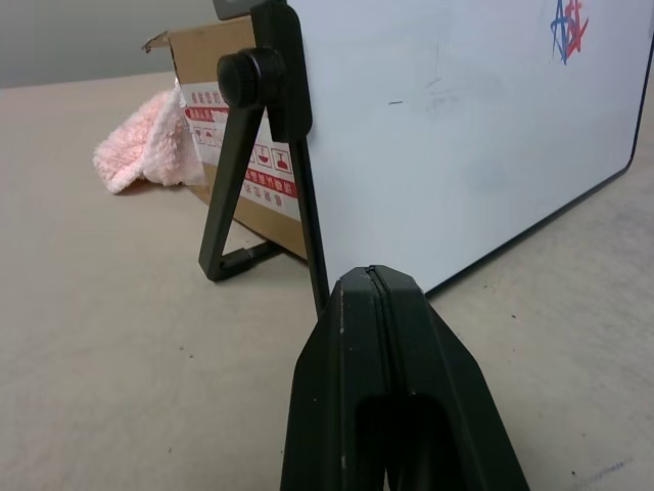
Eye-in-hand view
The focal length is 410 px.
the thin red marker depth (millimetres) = Not in this picture.
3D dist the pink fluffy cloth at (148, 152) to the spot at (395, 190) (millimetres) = 200
